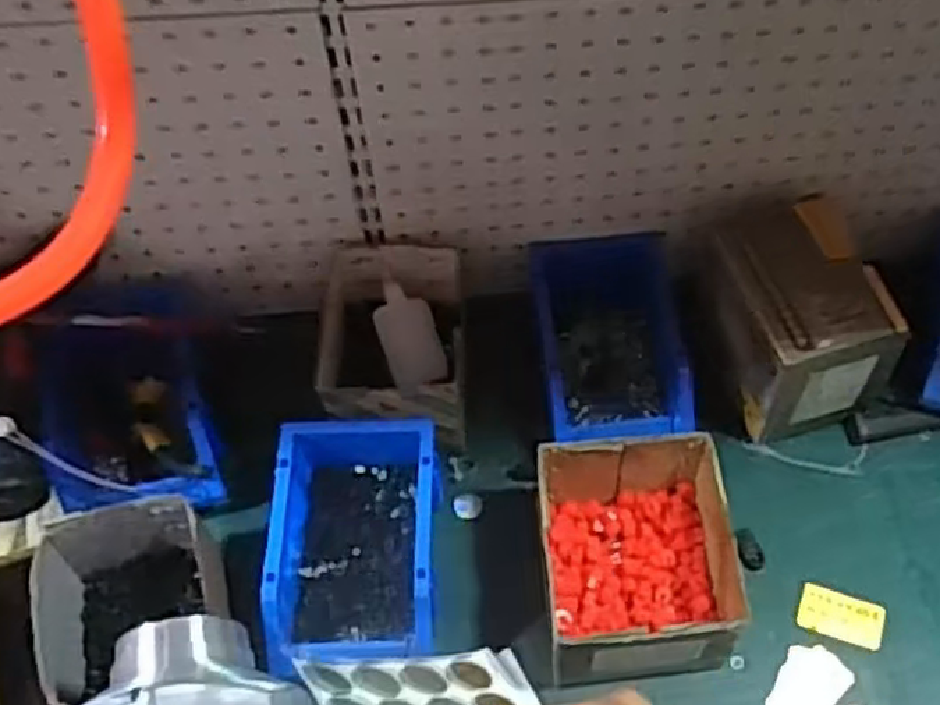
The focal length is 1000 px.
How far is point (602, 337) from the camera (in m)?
0.787
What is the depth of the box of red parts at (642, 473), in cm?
73.3
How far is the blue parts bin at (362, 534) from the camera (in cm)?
73.5
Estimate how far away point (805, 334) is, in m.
0.766
